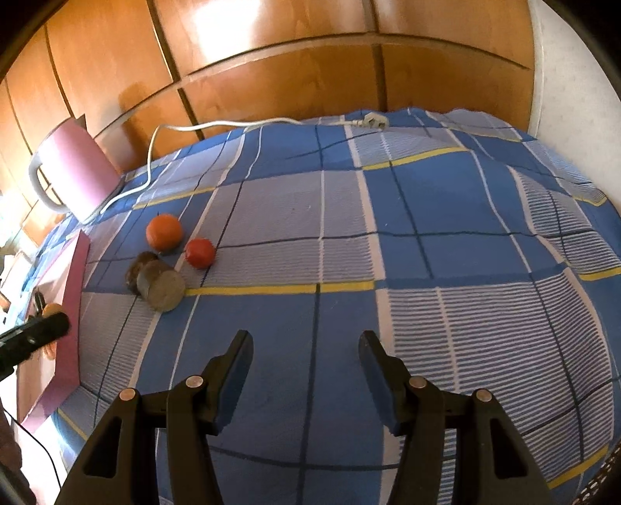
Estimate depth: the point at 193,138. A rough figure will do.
about 43 cm
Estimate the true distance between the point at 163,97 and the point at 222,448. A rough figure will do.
about 59 cm
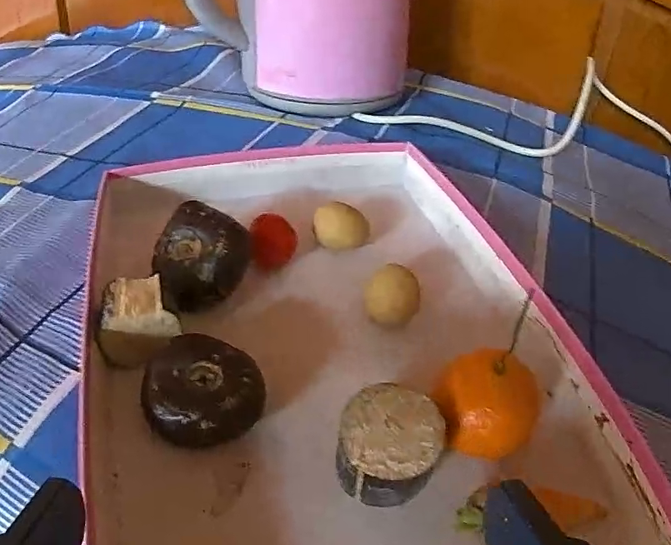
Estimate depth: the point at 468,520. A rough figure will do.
about 14 cm
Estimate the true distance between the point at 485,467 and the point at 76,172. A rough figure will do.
about 32 cm
